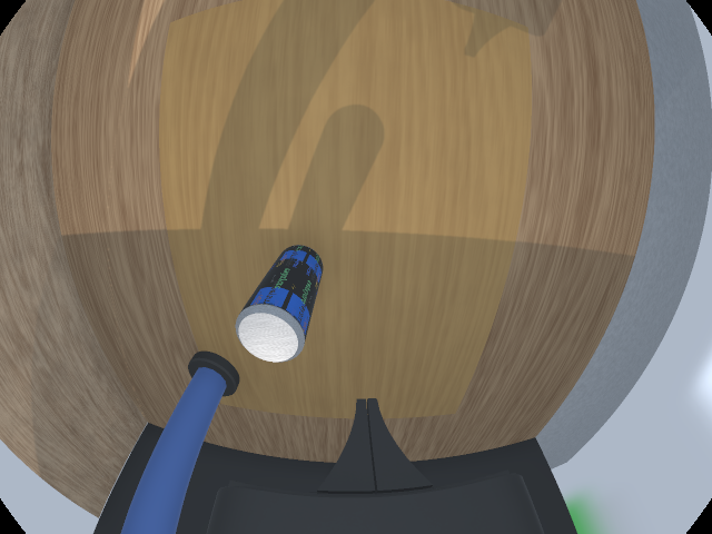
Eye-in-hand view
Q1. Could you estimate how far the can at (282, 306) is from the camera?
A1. 17.4 cm

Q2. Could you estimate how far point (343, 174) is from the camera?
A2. 25.9 cm

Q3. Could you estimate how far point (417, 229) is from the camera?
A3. 28.3 cm

